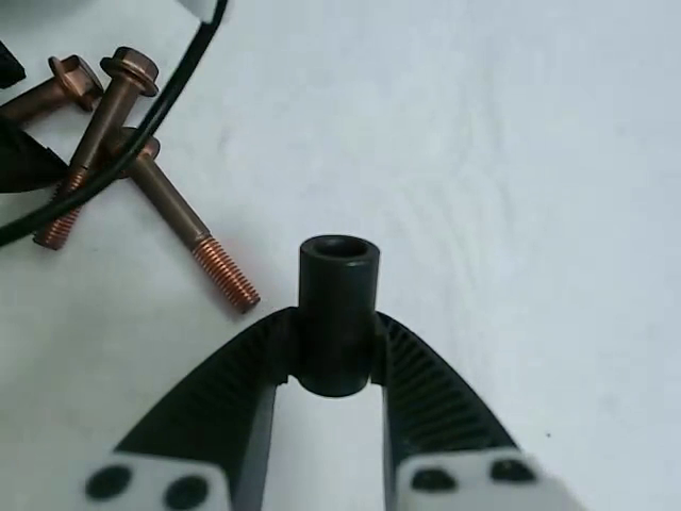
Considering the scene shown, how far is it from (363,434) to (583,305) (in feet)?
0.306

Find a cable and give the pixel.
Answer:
[130, 155]

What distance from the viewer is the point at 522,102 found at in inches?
7.68

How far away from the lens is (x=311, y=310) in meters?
0.119

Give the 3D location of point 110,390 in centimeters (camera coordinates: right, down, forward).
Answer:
(-7.9, 4.4, 15.8)

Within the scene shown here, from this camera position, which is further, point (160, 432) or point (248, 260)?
point (248, 260)

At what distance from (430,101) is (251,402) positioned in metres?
0.142

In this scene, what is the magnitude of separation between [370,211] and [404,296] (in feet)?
0.112

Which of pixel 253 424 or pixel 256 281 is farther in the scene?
pixel 256 281

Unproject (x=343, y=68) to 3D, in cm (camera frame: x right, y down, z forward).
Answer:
(-0.3, -7.5, 19.3)

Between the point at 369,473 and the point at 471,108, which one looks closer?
the point at 369,473

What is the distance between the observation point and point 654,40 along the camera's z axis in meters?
0.207

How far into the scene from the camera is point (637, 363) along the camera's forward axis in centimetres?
17.4

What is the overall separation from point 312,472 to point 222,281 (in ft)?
0.227

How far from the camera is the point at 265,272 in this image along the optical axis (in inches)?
6.75

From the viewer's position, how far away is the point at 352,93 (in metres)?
0.191

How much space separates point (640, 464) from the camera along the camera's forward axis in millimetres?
166

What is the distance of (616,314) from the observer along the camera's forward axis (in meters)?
0.178
